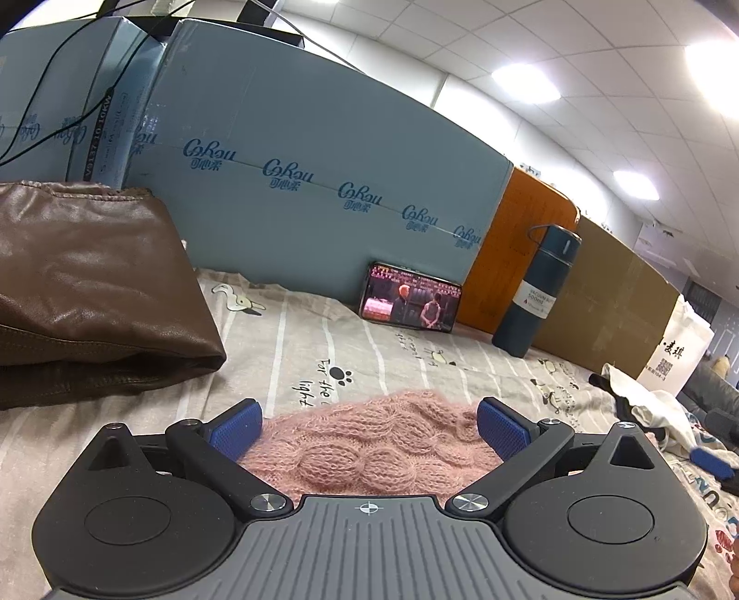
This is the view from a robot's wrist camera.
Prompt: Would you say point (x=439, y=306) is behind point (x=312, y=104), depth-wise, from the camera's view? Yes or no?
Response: yes

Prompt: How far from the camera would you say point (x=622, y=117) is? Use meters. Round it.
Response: I'd estimate 2.26 meters.

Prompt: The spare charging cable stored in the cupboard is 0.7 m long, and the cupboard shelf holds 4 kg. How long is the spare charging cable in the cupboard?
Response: 0.7 m

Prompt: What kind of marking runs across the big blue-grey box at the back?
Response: A row of repeated blue logos with a brand name and Chinese characters runs across it.

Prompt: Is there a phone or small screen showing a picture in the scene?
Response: Yes, there is.

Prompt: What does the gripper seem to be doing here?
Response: It seems to be reaching for or handling the pink knitted fabric on the covered surface.

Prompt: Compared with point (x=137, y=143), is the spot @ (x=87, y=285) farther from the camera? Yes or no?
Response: no

